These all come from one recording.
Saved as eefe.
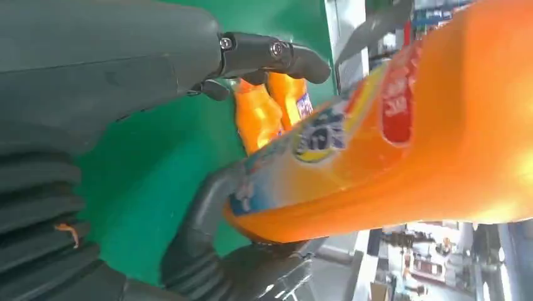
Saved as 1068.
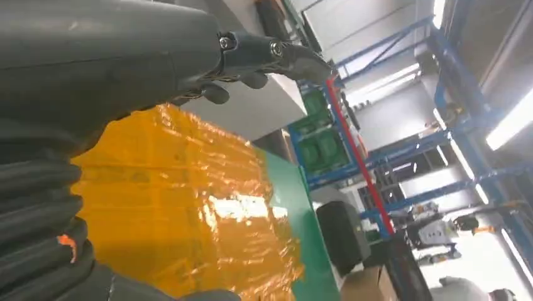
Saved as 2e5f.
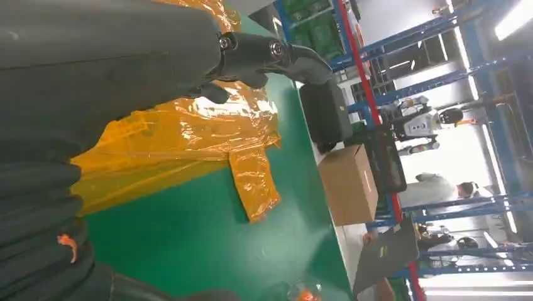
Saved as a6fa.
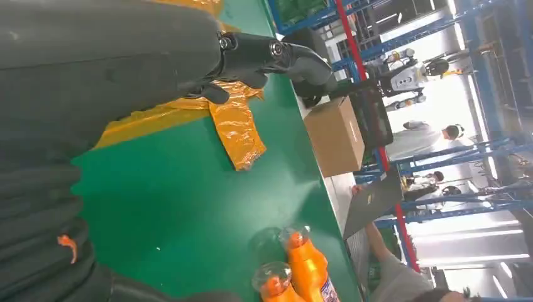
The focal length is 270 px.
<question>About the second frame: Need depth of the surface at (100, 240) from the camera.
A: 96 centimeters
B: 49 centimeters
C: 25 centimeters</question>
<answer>C: 25 centimeters</answer>
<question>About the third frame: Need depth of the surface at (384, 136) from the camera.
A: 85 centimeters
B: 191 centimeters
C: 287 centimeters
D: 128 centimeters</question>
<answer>B: 191 centimeters</answer>
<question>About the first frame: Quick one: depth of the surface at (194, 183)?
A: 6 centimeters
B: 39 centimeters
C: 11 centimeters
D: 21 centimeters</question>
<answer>B: 39 centimeters</answer>
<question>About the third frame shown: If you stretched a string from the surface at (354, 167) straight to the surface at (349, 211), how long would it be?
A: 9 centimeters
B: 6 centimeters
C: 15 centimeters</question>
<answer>C: 15 centimeters</answer>
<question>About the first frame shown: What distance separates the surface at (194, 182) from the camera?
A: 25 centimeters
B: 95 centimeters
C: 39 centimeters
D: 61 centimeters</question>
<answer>C: 39 centimeters</answer>
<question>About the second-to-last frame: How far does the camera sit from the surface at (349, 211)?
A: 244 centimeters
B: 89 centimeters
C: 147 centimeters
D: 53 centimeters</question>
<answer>B: 89 centimeters</answer>
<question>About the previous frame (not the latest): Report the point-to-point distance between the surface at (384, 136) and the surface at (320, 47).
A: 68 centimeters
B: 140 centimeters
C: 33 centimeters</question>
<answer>B: 140 centimeters</answer>
